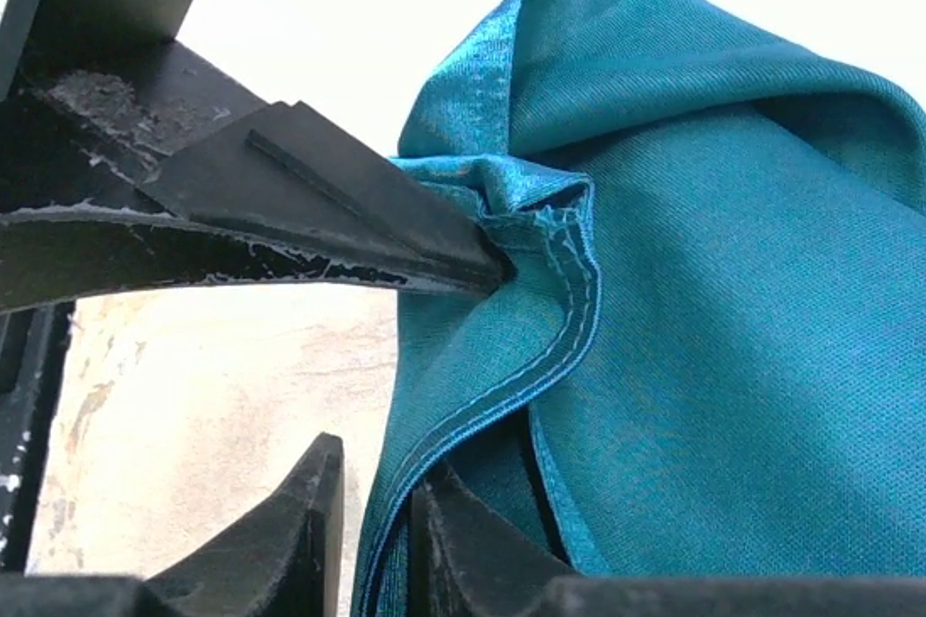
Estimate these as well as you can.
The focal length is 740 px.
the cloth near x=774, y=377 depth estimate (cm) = 11.4
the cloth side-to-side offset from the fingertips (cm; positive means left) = -6.3
